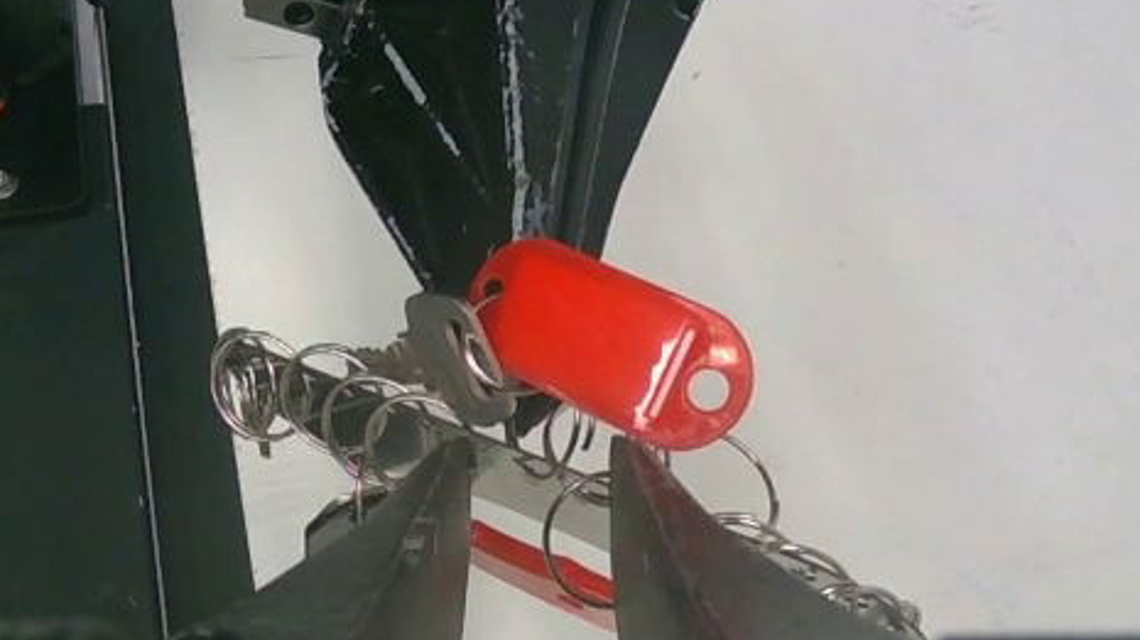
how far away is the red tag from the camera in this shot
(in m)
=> 0.15 metres
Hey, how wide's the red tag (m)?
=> 0.02 metres
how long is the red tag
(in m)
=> 0.05 metres
